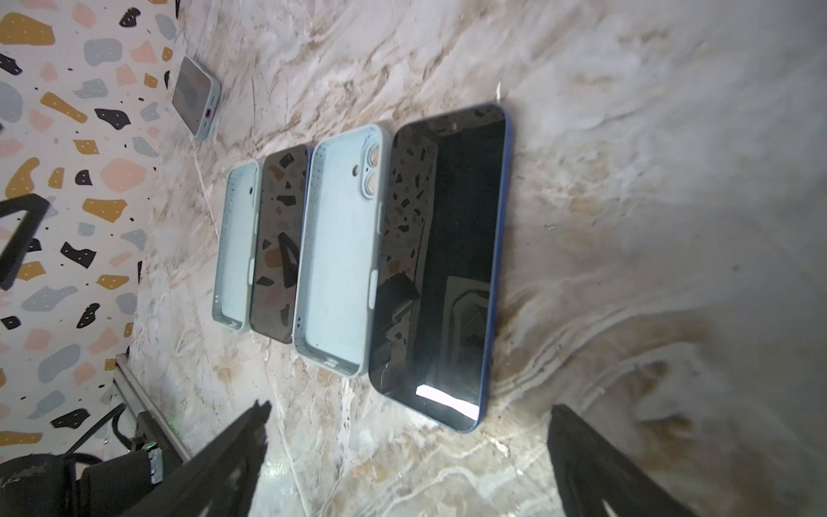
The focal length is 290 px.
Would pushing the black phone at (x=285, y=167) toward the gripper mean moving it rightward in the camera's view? yes
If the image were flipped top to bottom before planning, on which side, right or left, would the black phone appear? left
